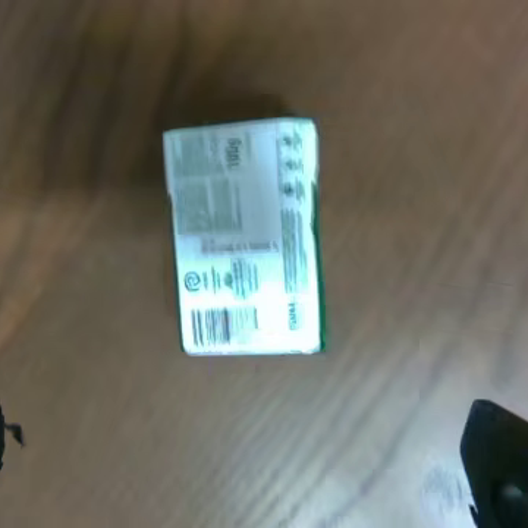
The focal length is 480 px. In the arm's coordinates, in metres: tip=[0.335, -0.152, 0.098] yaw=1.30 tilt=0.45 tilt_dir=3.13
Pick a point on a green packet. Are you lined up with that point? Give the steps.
Green packet: at (242, 166)
Spot straight below the gripper: (255, 357)
Offset right in the image ≈ -0.005 m
Offset up in the image ≈ 0.069 m
Image right, in the arm's axes = (cos(yaw), sin(yaw)) = (cos(1.30), sin(1.30)) = (0.267, 0.964)
Image up, in the arm's axes = (-sin(yaw), cos(yaw)) = (-0.964, 0.267)
Move = offset right · image right + offset up · image up = -0.005 · (0.267, 0.964) + 0.069 · (-0.964, 0.267) = (-0.068, 0.014) m
Goal = tip + move = (0.335, -0.152) + (-0.068, 0.014) = (0.267, -0.138) m
Length of the move = √((-0.068)² + 0.014²) = 0.069 m
Lined up (within 0.02 m)? 0.069 ≥ 0.02, so no
